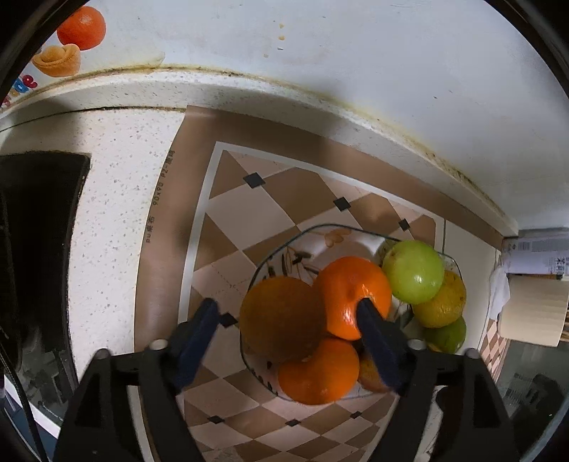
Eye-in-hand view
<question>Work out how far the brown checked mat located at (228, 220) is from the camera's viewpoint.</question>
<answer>~17.3 cm</answer>
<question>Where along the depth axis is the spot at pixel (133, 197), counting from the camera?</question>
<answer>~15.2 cm</answer>
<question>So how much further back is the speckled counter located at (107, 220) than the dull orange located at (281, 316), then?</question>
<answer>~3.4 cm</answer>
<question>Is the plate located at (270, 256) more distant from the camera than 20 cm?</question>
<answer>no</answer>
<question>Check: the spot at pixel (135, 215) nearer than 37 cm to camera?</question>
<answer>yes</answer>
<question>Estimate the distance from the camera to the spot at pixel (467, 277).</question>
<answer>~25.8 cm</answer>
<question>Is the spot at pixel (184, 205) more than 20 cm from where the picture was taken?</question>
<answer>no</answer>
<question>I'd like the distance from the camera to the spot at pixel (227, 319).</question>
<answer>~17.0 cm</answer>
